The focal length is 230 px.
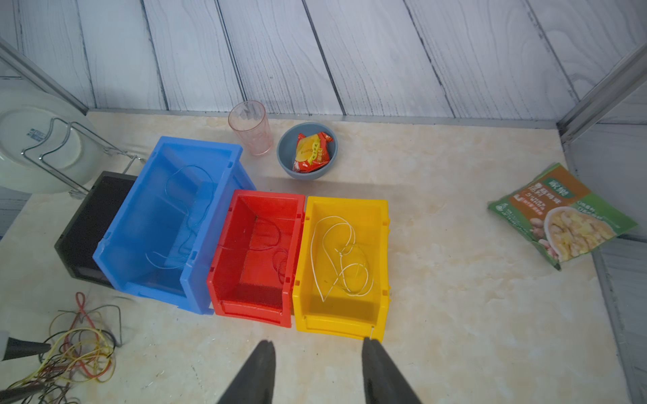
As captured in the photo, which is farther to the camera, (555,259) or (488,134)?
(488,134)

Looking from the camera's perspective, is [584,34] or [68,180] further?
[68,180]

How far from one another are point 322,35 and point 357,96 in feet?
0.40

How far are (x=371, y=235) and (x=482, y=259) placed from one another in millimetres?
173

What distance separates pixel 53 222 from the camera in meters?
0.49

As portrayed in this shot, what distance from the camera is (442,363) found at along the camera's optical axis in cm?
31.3

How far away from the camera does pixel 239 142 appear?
0.51m

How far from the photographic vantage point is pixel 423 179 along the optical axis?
1.376 feet

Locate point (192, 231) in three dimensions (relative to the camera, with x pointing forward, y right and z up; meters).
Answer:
(0.429, -0.240, -0.029)

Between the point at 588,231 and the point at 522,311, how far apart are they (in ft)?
0.51

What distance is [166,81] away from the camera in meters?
0.50

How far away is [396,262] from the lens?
370 mm

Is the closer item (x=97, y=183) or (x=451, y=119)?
(x=97, y=183)

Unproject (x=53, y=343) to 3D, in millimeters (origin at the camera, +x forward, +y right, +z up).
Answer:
(386, -455, -204)

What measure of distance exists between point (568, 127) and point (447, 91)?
0.22 meters

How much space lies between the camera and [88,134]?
0.45 metres

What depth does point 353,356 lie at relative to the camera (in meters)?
0.33
